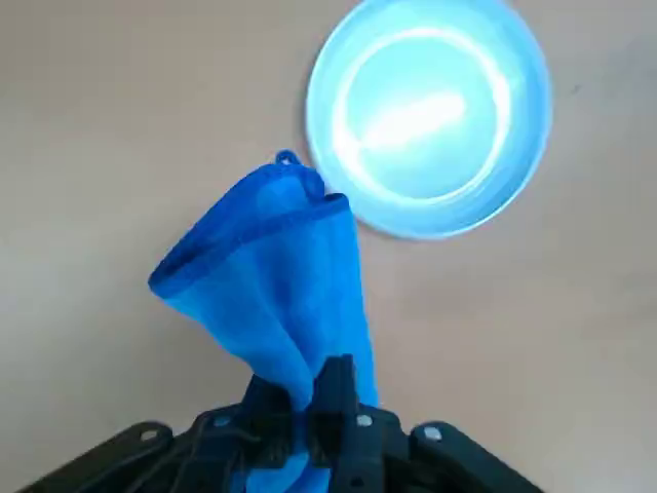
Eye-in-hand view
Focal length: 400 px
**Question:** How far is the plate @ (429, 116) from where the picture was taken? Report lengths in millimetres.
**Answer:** 332 millimetres

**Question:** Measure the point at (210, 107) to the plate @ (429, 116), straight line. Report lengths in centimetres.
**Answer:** 18 centimetres

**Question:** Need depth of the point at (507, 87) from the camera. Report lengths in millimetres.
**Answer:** 331 millimetres

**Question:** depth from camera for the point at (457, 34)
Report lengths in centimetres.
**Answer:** 32 centimetres

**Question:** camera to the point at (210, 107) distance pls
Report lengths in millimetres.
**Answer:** 322 millimetres

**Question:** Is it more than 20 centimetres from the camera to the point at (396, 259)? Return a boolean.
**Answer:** true

